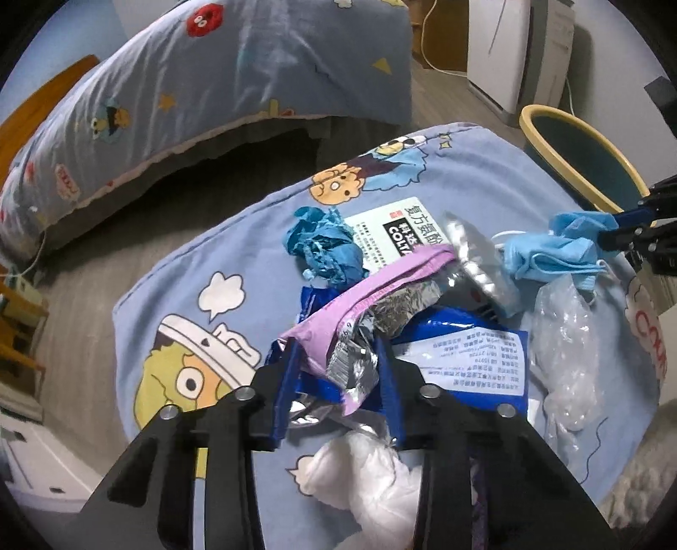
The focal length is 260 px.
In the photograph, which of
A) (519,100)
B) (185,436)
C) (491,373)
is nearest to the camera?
(185,436)

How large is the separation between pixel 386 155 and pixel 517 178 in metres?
0.143

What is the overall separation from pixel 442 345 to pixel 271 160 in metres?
0.702

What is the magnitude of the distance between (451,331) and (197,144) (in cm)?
58.8

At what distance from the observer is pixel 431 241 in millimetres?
180

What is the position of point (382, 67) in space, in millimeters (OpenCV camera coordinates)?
(74, -356, 327)

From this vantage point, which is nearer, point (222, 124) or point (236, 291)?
point (236, 291)

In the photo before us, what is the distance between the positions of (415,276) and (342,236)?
5.9cm

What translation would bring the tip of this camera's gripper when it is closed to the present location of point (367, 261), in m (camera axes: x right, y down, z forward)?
(0.020, -0.047, 0.048)

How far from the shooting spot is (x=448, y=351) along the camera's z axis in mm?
112

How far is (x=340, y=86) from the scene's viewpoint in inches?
13.96

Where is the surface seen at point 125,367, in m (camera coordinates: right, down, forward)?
(-0.206, 0.085, 0.177)

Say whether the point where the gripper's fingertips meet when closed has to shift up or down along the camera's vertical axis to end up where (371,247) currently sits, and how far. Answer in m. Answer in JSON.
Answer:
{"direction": "up", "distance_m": 0.057}

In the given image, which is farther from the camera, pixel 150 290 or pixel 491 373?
pixel 150 290

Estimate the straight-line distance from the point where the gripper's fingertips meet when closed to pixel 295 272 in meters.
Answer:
0.090

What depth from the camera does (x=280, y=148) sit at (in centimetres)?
69.0

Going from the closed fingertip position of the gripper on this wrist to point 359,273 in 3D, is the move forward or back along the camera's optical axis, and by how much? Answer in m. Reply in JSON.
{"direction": "forward", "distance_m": 0.030}

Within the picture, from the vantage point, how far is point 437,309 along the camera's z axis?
0.133 metres

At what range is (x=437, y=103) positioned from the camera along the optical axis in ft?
2.454

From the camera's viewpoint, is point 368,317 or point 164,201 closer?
point 368,317

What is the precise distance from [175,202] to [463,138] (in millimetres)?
769

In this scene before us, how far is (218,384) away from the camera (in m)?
0.169

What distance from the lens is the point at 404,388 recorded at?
0.264 ft

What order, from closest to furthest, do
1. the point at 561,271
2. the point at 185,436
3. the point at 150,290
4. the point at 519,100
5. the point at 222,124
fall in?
the point at 185,436, the point at 561,271, the point at 150,290, the point at 222,124, the point at 519,100

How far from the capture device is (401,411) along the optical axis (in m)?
0.071

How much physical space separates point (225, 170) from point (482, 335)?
78.8 cm

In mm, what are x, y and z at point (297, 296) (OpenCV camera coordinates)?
(-31, 13, 195)
